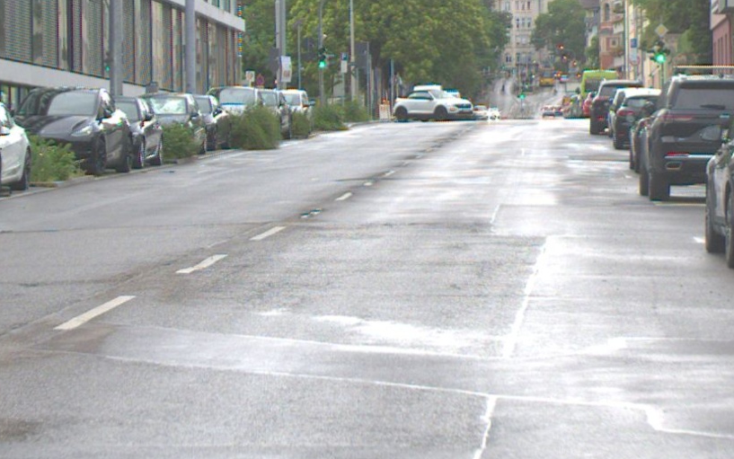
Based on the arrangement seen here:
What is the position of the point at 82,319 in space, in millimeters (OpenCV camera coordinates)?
(-1862, 583, 20093)

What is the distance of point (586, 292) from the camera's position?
23119 millimetres

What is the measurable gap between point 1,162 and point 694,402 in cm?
3083

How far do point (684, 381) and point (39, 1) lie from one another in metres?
61.3

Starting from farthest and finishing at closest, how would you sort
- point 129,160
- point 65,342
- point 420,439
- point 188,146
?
1. point 188,146
2. point 129,160
3. point 65,342
4. point 420,439

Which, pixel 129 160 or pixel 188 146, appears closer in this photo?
pixel 129 160

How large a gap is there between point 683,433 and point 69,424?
2.85m

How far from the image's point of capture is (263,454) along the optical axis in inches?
517

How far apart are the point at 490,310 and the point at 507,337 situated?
204 centimetres

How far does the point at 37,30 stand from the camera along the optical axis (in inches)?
3001

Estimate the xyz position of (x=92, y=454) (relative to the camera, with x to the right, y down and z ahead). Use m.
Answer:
(-1.17, 0.96, 13.16)

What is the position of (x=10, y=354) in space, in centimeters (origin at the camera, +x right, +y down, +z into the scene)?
(-208, 72, 1793)

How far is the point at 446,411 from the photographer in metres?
14.9

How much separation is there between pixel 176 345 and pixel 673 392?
148 inches

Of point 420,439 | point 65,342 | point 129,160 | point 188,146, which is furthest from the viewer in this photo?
point 188,146

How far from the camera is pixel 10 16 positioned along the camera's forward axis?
2839 inches

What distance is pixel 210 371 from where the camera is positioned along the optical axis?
17.0 meters

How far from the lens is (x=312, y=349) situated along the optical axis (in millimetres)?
18058

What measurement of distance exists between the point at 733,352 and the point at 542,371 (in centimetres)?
171

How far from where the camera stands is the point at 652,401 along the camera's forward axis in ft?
50.0

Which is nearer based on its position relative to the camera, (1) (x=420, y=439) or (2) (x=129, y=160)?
(1) (x=420, y=439)

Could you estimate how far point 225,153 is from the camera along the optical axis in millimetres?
68818
